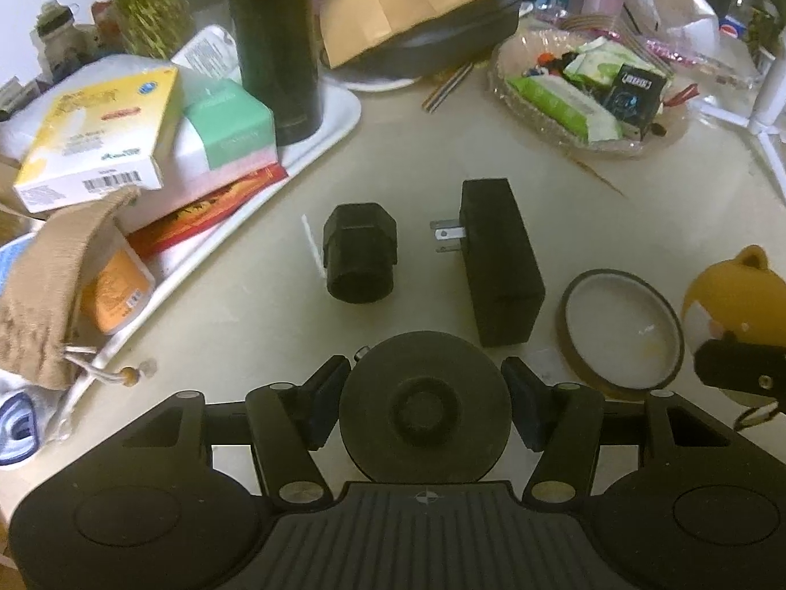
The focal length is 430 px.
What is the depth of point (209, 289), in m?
0.26
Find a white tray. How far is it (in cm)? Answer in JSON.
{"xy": [338, 121], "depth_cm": 34.7}
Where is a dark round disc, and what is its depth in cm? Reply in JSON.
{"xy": [425, 405], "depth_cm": 12.7}
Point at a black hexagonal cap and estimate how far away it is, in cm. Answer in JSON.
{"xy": [361, 253], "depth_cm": 23.2}
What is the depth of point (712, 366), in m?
0.14
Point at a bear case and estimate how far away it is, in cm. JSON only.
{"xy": [742, 305], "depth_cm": 13.2}
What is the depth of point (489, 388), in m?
0.13
